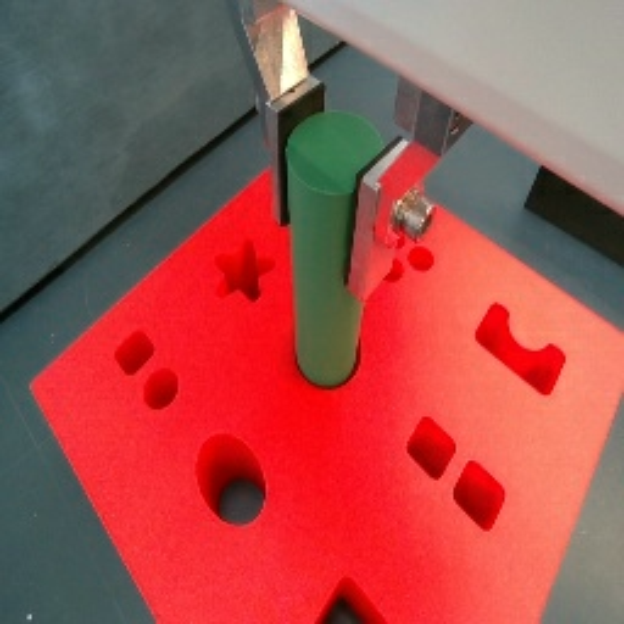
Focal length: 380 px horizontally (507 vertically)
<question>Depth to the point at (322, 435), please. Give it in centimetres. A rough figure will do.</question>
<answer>~18 centimetres.</answer>
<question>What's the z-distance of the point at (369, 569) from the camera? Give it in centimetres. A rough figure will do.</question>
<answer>~16 centimetres.</answer>
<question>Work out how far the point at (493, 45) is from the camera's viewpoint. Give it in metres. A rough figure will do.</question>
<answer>~0.06 metres.</answer>
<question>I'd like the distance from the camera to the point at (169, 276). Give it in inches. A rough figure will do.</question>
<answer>~9 inches.</answer>
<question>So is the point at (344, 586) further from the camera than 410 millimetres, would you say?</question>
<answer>No.</answer>
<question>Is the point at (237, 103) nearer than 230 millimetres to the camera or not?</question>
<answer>No.</answer>
